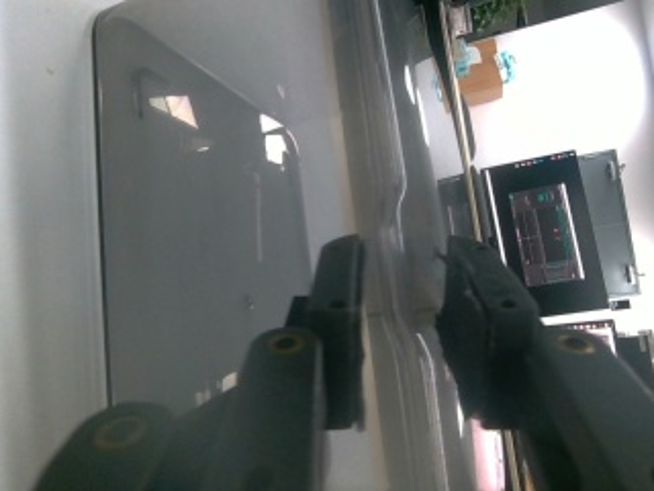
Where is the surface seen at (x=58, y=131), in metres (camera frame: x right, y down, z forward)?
(-0.083, -0.035, 0.145)

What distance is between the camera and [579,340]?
0.218ft

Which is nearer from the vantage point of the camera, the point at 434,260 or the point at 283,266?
the point at 434,260

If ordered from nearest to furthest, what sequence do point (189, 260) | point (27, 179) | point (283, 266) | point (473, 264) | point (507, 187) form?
point (473, 264)
point (27, 179)
point (189, 260)
point (283, 266)
point (507, 187)

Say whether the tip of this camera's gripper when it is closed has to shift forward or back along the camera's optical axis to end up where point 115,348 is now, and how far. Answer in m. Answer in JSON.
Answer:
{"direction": "forward", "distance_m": 0.037}

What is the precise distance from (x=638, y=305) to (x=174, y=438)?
4316mm

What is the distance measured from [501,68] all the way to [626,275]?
205.9 centimetres

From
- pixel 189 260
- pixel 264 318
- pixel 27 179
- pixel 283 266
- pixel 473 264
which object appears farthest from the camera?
pixel 283 266

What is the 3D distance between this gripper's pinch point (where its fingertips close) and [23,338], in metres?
0.102

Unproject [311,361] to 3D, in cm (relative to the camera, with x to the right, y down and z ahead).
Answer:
(-0.2, 1.7, 6.5)

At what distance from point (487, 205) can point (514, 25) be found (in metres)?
3.104

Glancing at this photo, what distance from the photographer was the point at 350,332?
73 millimetres

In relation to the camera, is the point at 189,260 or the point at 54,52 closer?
the point at 54,52

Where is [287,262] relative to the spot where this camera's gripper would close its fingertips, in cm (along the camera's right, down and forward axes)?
(-4.2, 0.4, 16.0)

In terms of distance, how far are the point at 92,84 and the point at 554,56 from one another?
14.265 feet

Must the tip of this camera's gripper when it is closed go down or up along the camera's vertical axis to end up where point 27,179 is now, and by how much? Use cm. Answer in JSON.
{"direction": "up", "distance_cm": 2.5}

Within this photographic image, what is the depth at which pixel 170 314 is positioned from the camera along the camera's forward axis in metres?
0.174

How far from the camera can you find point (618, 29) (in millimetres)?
3526

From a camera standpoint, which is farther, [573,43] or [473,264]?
[573,43]

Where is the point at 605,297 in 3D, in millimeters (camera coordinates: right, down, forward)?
(998, 187, 1502)

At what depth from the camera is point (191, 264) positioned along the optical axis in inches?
7.53

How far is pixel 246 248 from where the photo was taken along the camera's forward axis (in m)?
0.232

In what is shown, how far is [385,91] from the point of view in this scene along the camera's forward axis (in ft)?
0.317

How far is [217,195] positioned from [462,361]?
0.164 meters

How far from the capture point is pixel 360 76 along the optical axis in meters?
0.098

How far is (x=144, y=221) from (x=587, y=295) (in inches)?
67.05

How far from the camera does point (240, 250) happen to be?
0.742 ft
